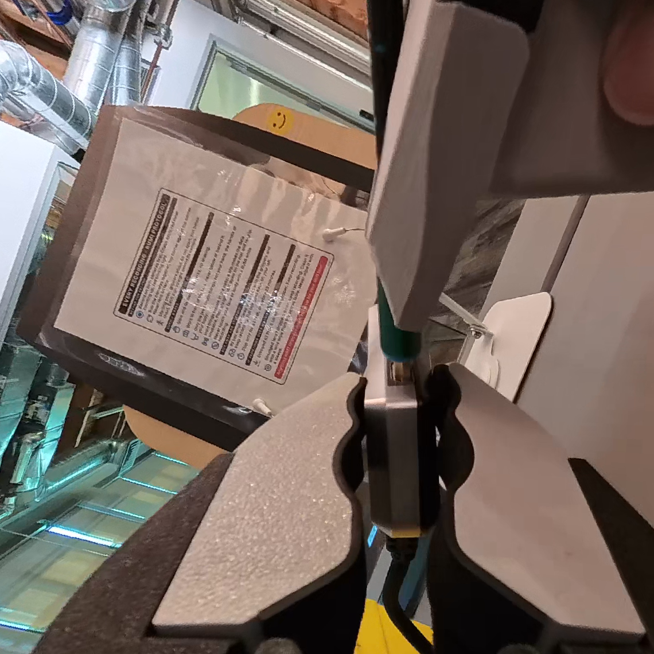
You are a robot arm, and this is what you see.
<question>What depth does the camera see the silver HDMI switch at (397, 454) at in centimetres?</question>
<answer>10.6 centimetres</answer>
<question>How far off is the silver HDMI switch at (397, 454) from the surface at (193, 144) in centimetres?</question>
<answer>44.3 centimetres</answer>
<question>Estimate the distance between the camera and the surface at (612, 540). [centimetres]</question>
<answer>6.4 centimetres</answer>
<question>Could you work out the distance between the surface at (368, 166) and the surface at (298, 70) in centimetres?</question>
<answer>417.8 centimetres</answer>
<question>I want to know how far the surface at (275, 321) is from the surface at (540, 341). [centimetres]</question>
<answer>24.7 centimetres</answer>
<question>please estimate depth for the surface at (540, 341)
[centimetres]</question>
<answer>41.0 centimetres</answer>
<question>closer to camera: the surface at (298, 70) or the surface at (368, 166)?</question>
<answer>the surface at (368, 166)</answer>
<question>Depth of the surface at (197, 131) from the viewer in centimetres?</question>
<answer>48.4 centimetres</answer>
